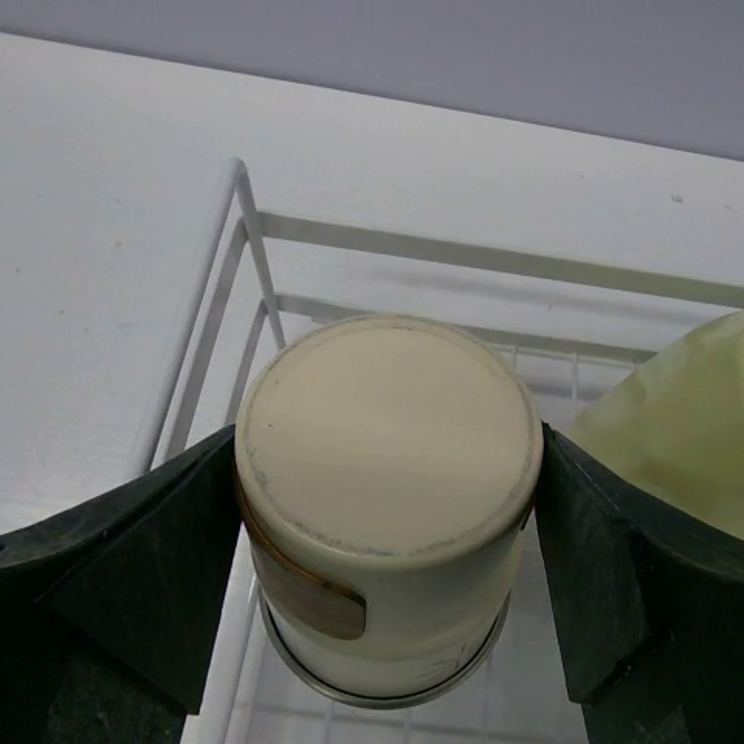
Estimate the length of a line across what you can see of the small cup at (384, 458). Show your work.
True size ≈ 10.1 cm
Endpoints: (332, 696), (415, 320)
Apparent size = √((415 − 332)² + (696 − 320)²) = 385 px
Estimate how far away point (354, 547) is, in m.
0.11
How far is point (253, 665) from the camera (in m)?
0.24
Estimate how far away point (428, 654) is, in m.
0.14
